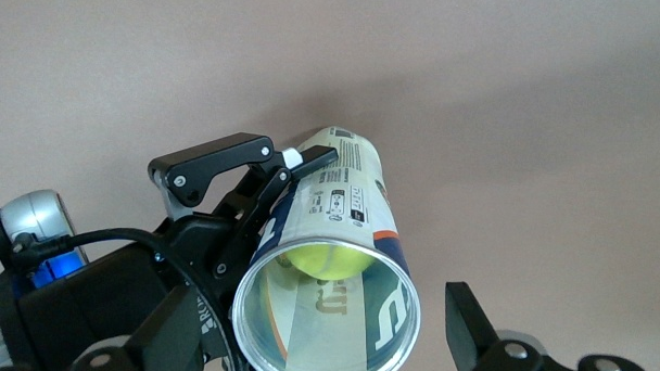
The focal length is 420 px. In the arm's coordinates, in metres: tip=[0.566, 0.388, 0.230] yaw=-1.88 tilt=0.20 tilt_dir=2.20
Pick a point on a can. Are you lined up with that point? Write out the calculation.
Can: pixel (347, 191)
Going straight down, the gripper lands at: (357, 161)
Gap right in the picture ≈ 0.001 m
Gap up in the picture ≈ 0.007 m (measured parallel to the ground, though from here the point appears below the landing spot)
Picture right, in the arm's axes = (cos(yaw), sin(yaw)) = (cos(-1.88), sin(-1.88)) = (-0.304, -0.953)
Picture up, in the arm's axes = (-sin(yaw), cos(yaw)) = (0.953, -0.304)
Move = gap right × picture right + gap up × picture up = 0.001 × (-0.304, -0.953) + 0.007 × (0.953, -0.304) = (0.006, -0.003) m
New position = tip + move = (0.566, 0.388) + (0.006, -0.003) = (0.572, 0.385) m
Distance to move = √(0.006² + (-0.003)²) = 0.007 m
Lined up (within 0.02 m)? 0.007 < 0.02, so yes
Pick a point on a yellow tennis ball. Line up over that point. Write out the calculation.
Yellow tennis ball: pixel (326, 259)
Going straight down, the gripper lands at: (357, 161)
Gap right in the picture ≈ -0.012 m
Gap up in the picture ≈ -0.035 m
Picture right, in the arm's axes = (cos(yaw), sin(yaw)) = (cos(-1.88), sin(-1.88)) = (-0.304, -0.953)
Picture up, in the arm's axes = (-sin(yaw), cos(yaw)) = (0.953, -0.304)
Move = gap right × picture right + gap up × picture up = -0.012 × (-0.304, -0.953) + (-0.035) × (0.953, -0.304) = (-0.030, 0.022) m
New position = tip + move = (0.566, 0.388) + (-0.030, 0.022) = (0.536, 0.410) m
Distance to move = √((-0.030)² + 0.022²) = 0.037 m
Lined up before the move (within 0.02 m)? 0.037 ≥ 0.02, so no
